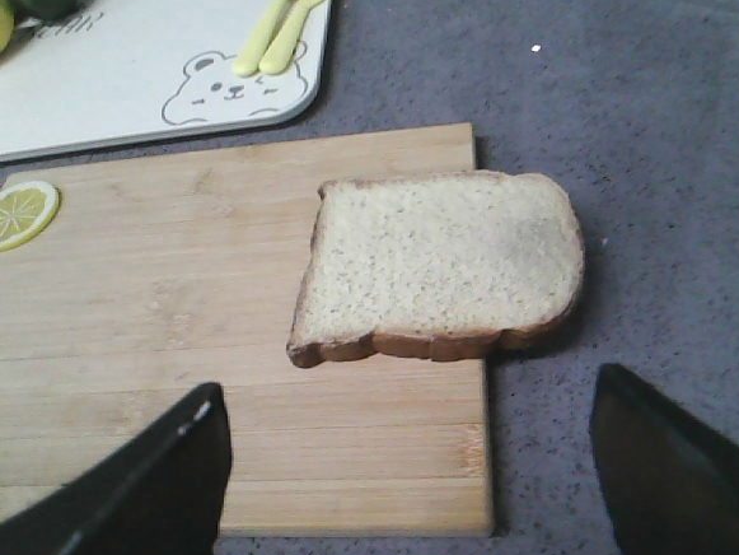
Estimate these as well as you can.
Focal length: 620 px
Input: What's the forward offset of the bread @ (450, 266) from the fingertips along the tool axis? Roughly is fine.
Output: 18 centimetres
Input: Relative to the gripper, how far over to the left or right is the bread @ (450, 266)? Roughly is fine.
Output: right 2 centimetres
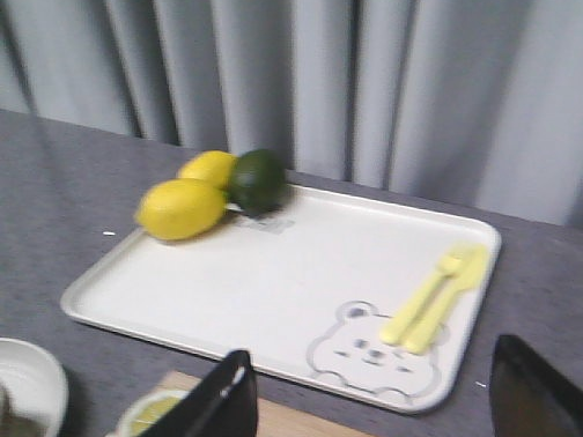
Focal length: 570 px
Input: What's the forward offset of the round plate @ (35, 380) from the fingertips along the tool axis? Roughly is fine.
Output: 29 centimetres
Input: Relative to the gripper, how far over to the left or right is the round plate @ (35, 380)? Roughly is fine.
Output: left 27 centimetres
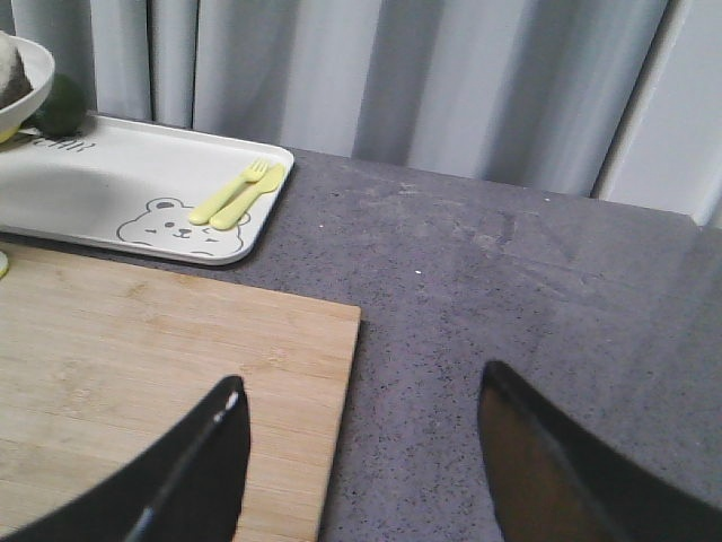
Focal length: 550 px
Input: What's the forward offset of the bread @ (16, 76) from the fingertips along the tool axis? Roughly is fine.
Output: 33 centimetres
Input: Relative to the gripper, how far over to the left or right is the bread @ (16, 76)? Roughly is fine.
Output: left 25 centimetres
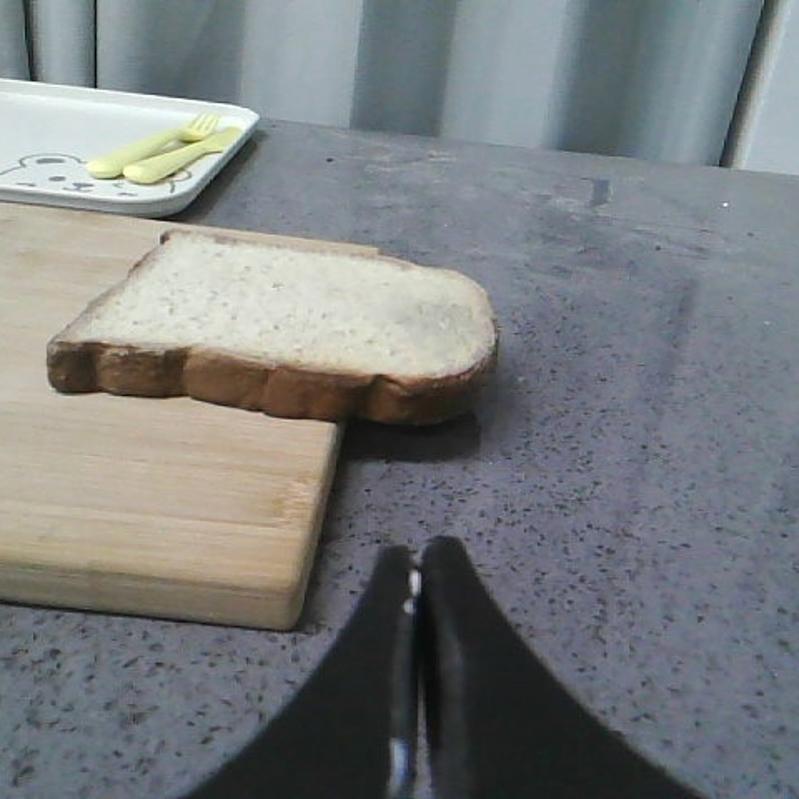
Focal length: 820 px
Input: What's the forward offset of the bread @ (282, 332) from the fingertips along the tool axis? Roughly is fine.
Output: 16 centimetres
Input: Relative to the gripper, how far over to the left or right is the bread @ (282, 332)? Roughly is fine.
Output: left 5 centimetres
